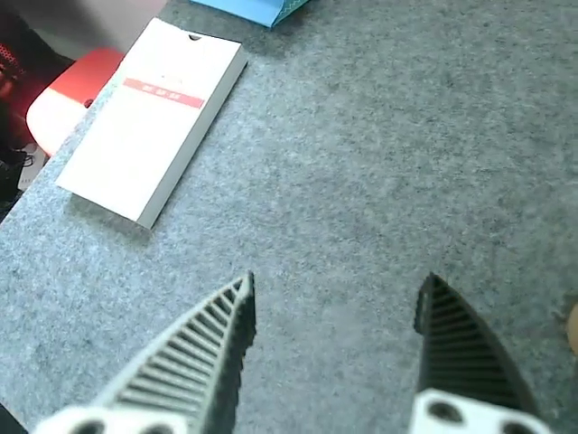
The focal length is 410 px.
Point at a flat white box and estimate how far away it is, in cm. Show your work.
Pixel: (148, 118)
Opposite edges: (100, 206), (201, 34)
Size in the image = √((201 - 100)² + (206 - 34)²) = 199 px
Real size ≈ 18.2 cm
Distance = focal length × real size / size in the image = 410 × 18.2 / 199 = 37.5 cm
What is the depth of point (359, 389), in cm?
26.4
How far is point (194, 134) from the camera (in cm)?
35.4
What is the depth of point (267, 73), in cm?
37.5
